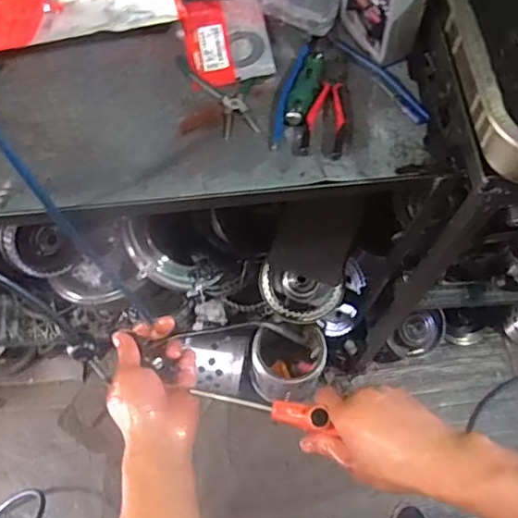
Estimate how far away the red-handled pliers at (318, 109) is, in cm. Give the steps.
Edge pixels: (340, 64), (330, 156)
Actual size across the view ≈ 12.5 cm
Size in pixels = √((340 - 330)² + (156 - 64)²) = 93 px
Focal length ≈ 580 px
Depth = focal length · actual size / size in pixels = 580 · 12.5 / 93 = 78.0 cm
